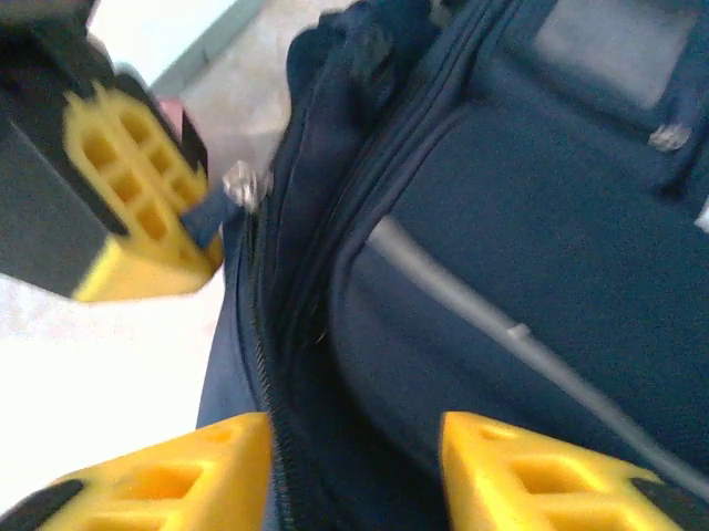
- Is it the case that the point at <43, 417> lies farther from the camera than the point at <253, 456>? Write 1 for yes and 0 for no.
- 1
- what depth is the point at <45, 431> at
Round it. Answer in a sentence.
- The point at <45, 431> lies at roughly 26 centimetres from the camera.
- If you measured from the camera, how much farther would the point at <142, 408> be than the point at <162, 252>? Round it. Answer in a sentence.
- From the viewpoint, the point at <142, 408> is farther than the point at <162, 252> by approximately 13 centimetres.
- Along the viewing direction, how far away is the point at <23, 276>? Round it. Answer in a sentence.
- The camera sees the point at <23, 276> at a depth of 13 centimetres.
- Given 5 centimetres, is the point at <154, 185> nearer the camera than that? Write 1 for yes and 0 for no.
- 0
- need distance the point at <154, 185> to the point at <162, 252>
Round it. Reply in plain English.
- Straight-line distance, the point at <154, 185> to the point at <162, 252>: 2 centimetres.
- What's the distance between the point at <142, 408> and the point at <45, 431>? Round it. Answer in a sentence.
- The point at <45, 431> lies at a distance from the point at <142, 408> of about 6 centimetres.
